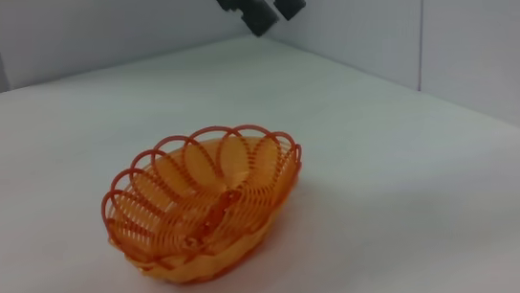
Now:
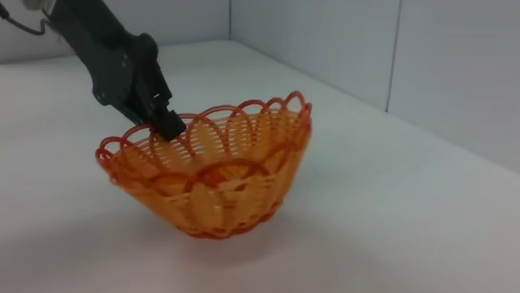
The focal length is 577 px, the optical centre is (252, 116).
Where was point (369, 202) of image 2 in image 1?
[410, 184]
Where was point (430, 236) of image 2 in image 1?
[477, 213]
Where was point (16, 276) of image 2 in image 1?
[72, 291]
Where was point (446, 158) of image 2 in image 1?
[485, 131]
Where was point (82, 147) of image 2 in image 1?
[121, 158]
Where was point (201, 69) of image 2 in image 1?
[227, 67]
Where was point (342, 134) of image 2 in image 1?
[376, 118]
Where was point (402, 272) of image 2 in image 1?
[452, 252]
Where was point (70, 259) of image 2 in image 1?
[121, 269]
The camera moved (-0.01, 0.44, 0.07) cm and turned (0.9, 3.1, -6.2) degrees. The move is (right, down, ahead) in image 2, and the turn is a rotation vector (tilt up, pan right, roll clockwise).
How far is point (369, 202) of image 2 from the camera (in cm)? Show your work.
In image 1: (410, 184)
Lens distortion: small
Corrected for the turn = (410, 184) rotated by (-0.9, -3.1, 6.2) degrees = (369, 207)
Shift in y = 207 - 202 = 5 px, too small to triangulate
Depth by eye ~ 48.3 cm
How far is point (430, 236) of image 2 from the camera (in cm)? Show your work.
In image 1: (477, 213)
Lens distortion: small
Corrected for the turn = (477, 213) rotated by (-0.9, -3.1, 6.2) degrees = (430, 242)
Shift in y = 242 - 236 = 6 px, too small to triangulate
Depth by eye ~ 43.6 cm
